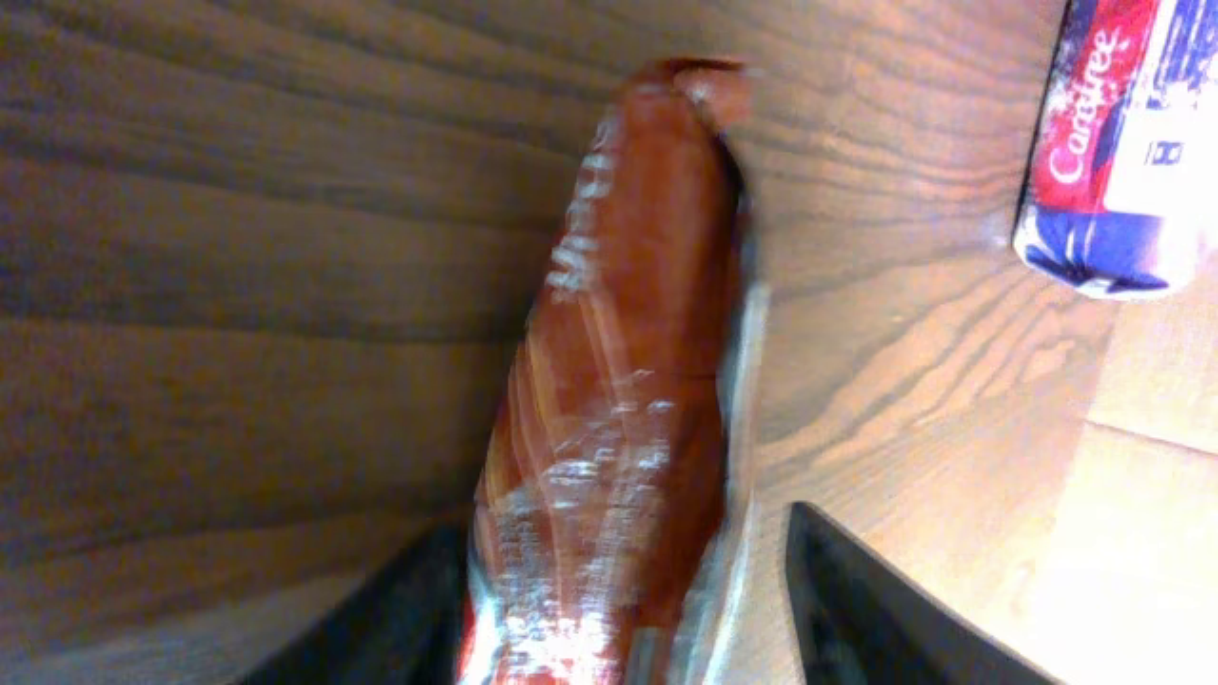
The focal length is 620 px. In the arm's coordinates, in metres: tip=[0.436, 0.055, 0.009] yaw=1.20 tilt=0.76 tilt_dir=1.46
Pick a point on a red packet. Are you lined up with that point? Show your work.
Red packet: pixel (609, 381)
Going straight down, the gripper lands at: (602, 566)
Offset right in the image ≈ -0.001 m
Offset up in the image ≈ 0.031 m
Image right, in the arm's axes = (cos(yaw), sin(yaw)) = (cos(1.20), sin(1.20)) = (0.362, 0.932)
Image up, in the arm's axes = (-sin(yaw), cos(yaw)) = (-0.932, 0.362)
Move = offset right * image right + offset up * image up = -0.001 * (0.362, 0.932) + 0.031 * (-0.932, 0.362) = (-0.029, 0.010) m
New position = tip + move = (0.436, 0.055) + (-0.029, 0.010) = (0.407, 0.065) m
Length of the move = sqrt((-0.029)^2 + 0.010^2) = 0.031 m
Lined up (within 0.02 m)? 0.031 >= 0.02, so no
